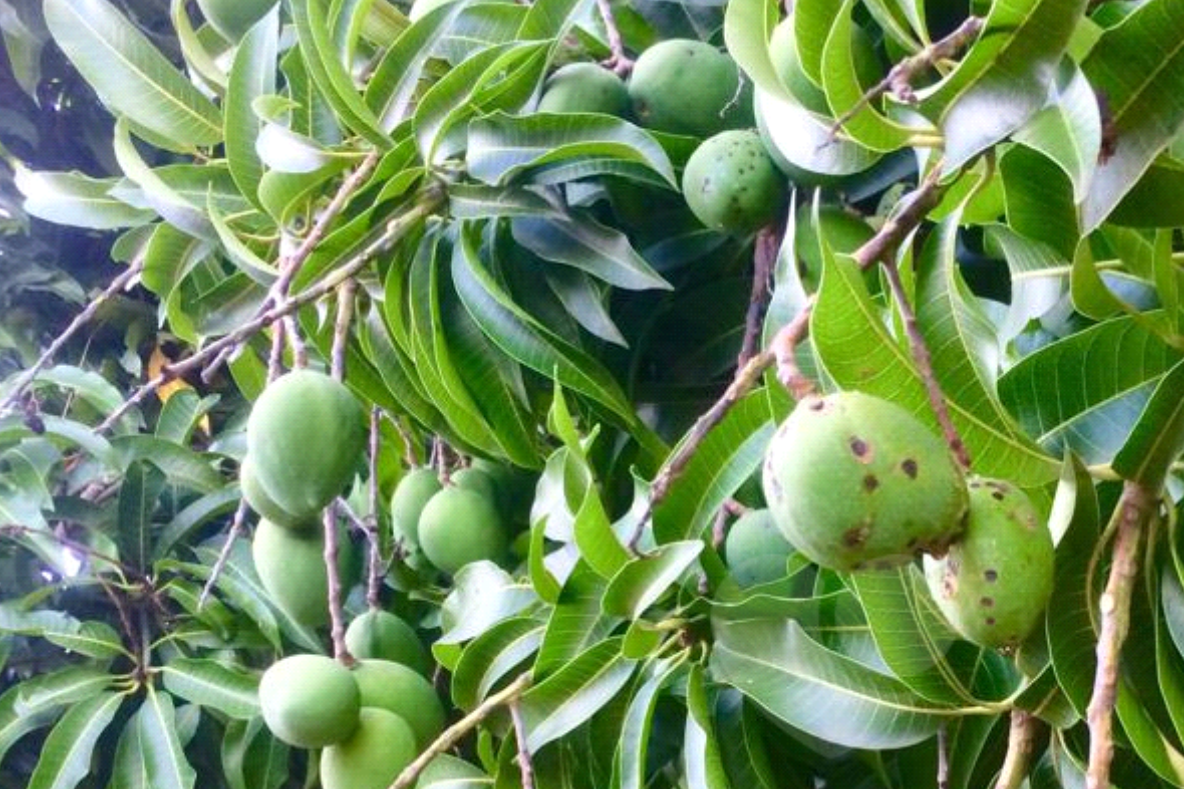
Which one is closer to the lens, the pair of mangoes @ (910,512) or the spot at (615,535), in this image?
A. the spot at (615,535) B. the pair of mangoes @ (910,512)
B. the pair of mangoes @ (910,512)
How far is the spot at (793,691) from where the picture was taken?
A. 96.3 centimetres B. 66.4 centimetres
A. 96.3 centimetres
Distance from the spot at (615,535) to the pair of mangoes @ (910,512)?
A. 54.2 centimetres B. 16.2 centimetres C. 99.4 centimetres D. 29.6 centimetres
D. 29.6 centimetres
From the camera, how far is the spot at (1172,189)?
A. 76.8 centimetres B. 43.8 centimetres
A. 76.8 centimetres
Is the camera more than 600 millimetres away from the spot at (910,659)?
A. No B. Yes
B. Yes
